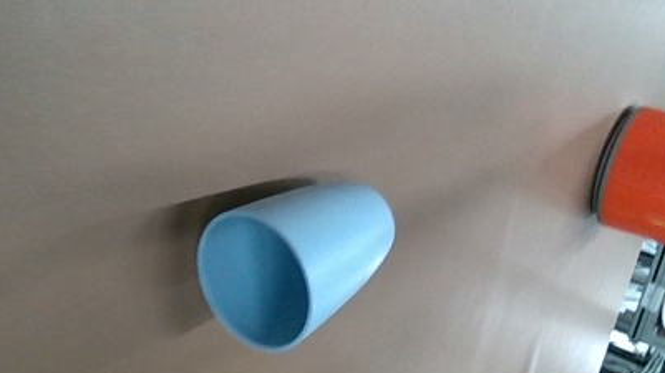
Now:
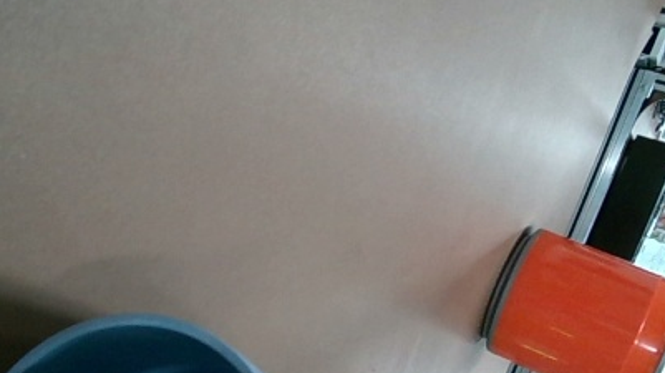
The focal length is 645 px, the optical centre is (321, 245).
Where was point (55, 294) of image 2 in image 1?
[238, 174]
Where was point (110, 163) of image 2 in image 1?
[256, 100]
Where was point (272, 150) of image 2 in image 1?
[351, 77]
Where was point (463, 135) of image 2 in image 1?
[521, 37]
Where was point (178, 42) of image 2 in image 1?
[282, 28]
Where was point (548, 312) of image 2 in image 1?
[649, 182]
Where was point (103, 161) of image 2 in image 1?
[252, 100]
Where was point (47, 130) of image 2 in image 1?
[224, 88]
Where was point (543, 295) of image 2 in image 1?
[643, 167]
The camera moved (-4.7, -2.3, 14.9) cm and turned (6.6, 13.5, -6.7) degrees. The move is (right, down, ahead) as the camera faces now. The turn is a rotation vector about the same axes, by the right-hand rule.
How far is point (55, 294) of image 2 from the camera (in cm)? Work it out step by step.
Match in image 1: (238, 174)
Lens distortion: small
Corrected for the turn = (238, 174) rotated by (-6.6, -13.5, 6.7) degrees = (82, 228)
Shift in y = 228 - 294 = -66 px
Pixels from centre = 228 - 245 = -17 px
Depth = (focal length · move down - pixels from centre · move ahead) / shift = (645 · (-2.3) - (-17) · 14.9) / (-66) = (-1483.5 - (-253.3)) / (-66) = -1230.2 / (-66) = 18.6 cm
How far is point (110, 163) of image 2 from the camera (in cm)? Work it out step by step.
Match in image 1: (256, 100)
Lens distortion: small
Corrected for the turn = (256, 100) rotated by (-6.6, -13.5, 6.7) degrees = (113, 155)
Shift in y = 155 - 163 = -8 px, too small to triangulate
Depth ≈ 18.1 cm
